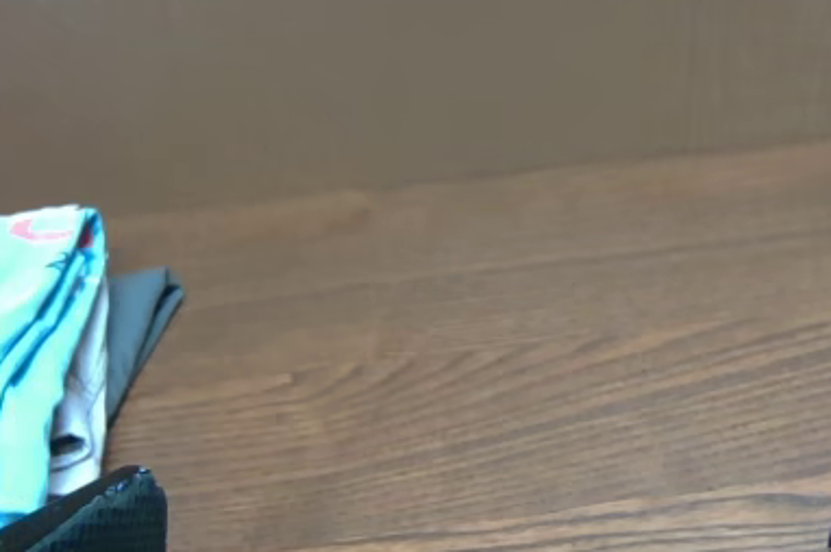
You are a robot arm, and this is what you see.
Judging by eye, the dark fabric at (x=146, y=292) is four hundred thirty-eight millimetres from the camera.
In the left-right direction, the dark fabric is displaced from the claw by two hundred twenty-four millimetres left.
